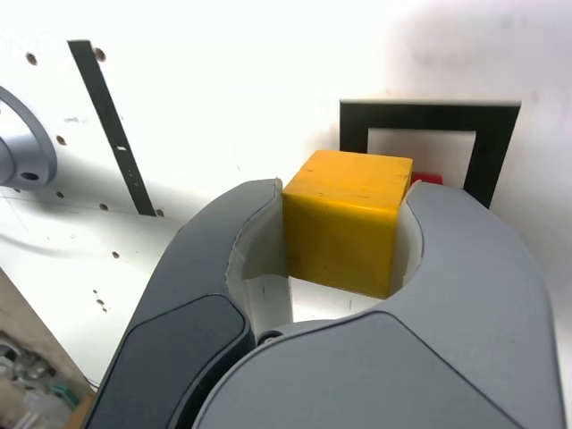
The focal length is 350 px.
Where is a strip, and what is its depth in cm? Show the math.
Location: (112, 125)
Edges: (78, 40), (144, 214)
Size in pixels = sqrt((144 - 78)^2 + (214 - 40)^2) = 186 px
Actual size ≈ 14.8 cm
Distance = focal length * actual size / size in pixels = 350 * 14.8 / 186 = 27.8 cm
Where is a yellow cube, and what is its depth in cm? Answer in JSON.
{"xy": [344, 223], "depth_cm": 11.2}
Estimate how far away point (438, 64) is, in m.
0.186
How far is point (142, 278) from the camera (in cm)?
39.2
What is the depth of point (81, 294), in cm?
46.0
